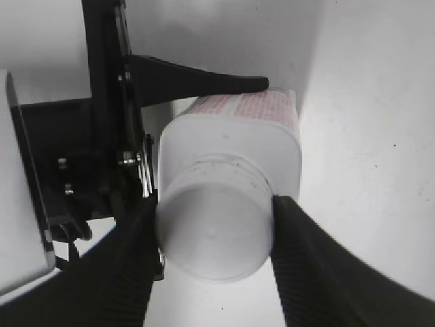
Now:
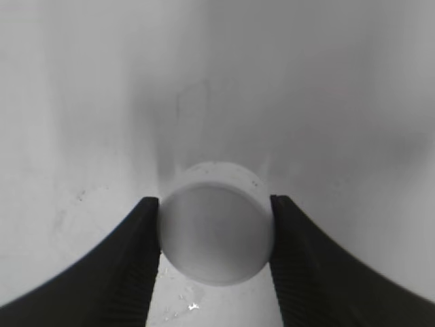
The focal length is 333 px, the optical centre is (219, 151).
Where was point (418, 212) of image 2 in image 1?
out of view
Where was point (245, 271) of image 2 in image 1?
moved
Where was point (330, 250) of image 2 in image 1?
on the gripper
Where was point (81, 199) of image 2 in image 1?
out of view
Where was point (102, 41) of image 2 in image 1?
out of view
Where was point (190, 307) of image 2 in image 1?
out of view
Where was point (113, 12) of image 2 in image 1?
out of view
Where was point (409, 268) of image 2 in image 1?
out of view
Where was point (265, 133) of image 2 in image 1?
out of view
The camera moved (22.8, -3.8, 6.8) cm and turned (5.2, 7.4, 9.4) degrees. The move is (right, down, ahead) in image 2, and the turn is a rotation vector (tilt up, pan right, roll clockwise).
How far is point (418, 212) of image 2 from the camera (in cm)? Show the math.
Match in image 1: out of view, so can't triangulate
Estimated depth ≈ 13.6 cm
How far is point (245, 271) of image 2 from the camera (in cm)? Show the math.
Match in image 1: it moved, so can't triangulate
Estimated depth ≈ 10.7 cm
